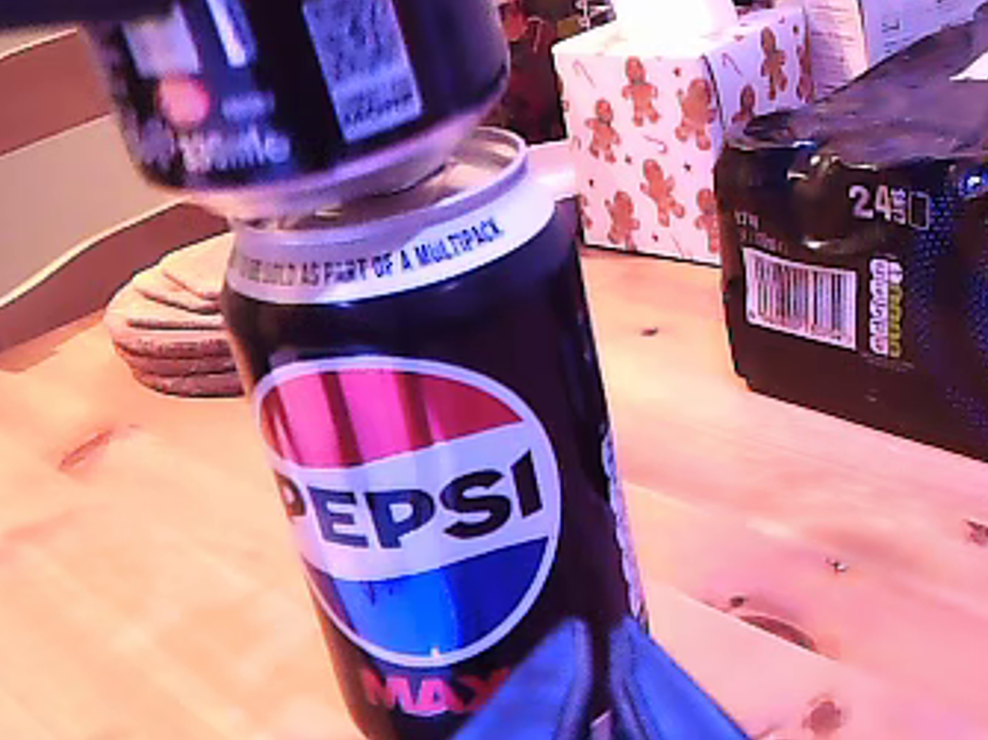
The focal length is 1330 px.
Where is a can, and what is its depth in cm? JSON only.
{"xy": [411, 328], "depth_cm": 21.5}
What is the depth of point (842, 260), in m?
0.546
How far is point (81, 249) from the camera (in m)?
0.921
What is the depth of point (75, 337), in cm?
86.9
